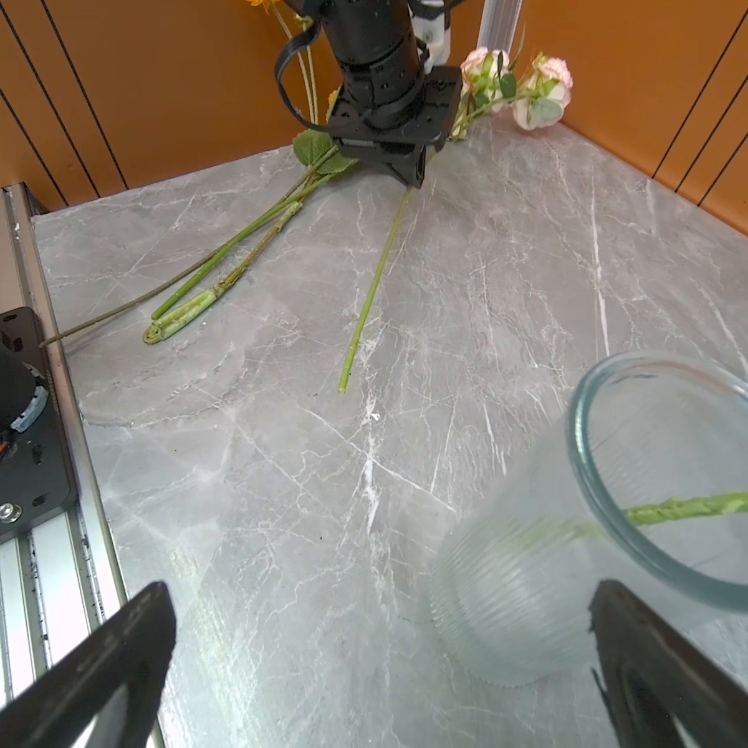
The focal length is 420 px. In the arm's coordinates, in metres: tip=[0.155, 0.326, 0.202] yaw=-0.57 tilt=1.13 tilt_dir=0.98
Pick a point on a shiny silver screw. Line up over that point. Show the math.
Shiny silver screw: pixel (9, 510)
Where the gripper would land: (367, 669)
Gap right in the picture ≈ -0.236 m
Gap up in the picture ≈ 0.081 m
Picture right, in the arm's axes = (cos(yaw), sin(yaw)) = (cos(-0.57), sin(-0.57)) = (0.842, -0.540)
Picture up, in the arm's axes = (-sin(yaw), cos(yaw)) = (0.540, 0.842)
Move = gap right × picture right + gap up × picture up = -0.236 × (0.842, -0.540) + 0.081 × (0.540, 0.842) = (-0.155, 0.196) m
New position = tip + move = (0.155, 0.326) + (-0.155, 0.196) = (0.000, 0.522) m
Distance to move = √((-0.155)² + 0.196²) = 0.250 m
Lined up before the move (within 0.02 m)? 0.250 ≥ 0.02, so no
